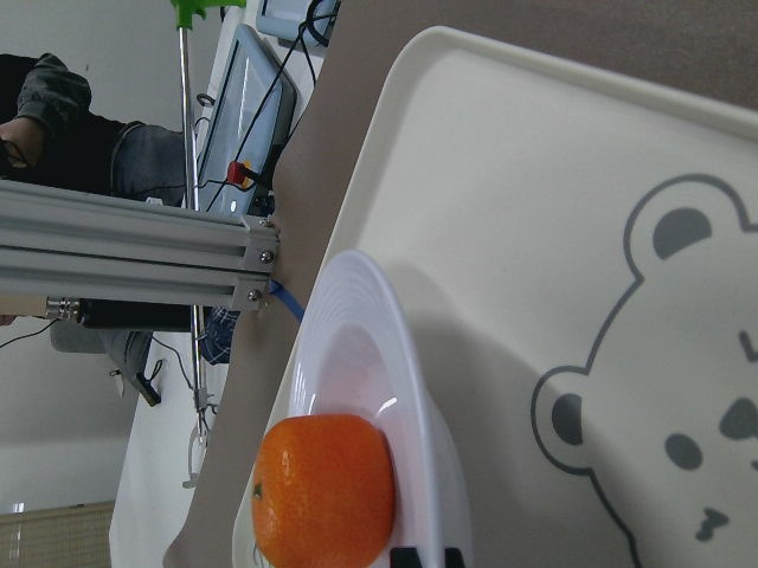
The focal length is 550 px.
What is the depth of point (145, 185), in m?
1.186
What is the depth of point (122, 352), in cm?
133.5
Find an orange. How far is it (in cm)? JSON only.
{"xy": [322, 473], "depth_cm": 19.2}
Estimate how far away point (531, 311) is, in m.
0.204
